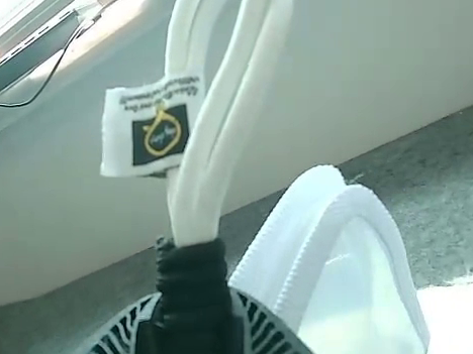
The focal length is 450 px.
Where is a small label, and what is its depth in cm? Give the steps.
Position in the image: (148, 119)
Opposite edges: (152, 85), (152, 174)
Span in pixels = 174 - 85 = 89 px
Physical span ≈ 2.4 cm
Depth = focal length * physical span / span in pixels = 450 * 2.4 / 89 = 12.1 cm
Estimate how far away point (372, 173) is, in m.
0.554
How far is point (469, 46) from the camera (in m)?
0.568
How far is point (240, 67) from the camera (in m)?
0.114
